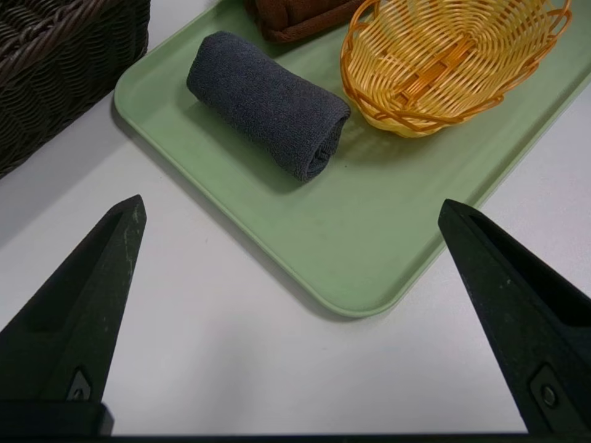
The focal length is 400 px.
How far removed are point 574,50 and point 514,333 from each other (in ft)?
1.12

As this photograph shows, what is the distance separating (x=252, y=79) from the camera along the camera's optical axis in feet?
0.86

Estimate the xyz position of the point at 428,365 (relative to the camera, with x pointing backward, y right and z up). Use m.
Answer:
(-0.246, 0.080, -0.087)

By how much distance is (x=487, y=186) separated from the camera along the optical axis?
11.41 inches

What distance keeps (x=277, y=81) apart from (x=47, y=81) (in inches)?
5.93

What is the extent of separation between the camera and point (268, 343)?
0.25m

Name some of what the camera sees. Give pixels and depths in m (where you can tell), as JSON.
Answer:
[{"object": "green tray", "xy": [354, 246], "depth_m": 0.271}, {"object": "brown cloth", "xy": [298, 15]}]

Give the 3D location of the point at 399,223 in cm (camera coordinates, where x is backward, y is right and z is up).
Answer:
(-27.8, 7.0, -0.2)

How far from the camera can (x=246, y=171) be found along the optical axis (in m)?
0.29

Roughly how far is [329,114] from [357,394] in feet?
0.56

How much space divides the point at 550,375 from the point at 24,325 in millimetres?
100

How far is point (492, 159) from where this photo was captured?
0.978 ft

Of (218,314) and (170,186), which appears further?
(170,186)

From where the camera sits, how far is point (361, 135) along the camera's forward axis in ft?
0.99

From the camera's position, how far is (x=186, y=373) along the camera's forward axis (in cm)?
23.9

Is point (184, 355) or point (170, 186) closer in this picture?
point (184, 355)

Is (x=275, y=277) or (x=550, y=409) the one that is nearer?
(x=550, y=409)

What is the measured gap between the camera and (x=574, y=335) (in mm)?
76
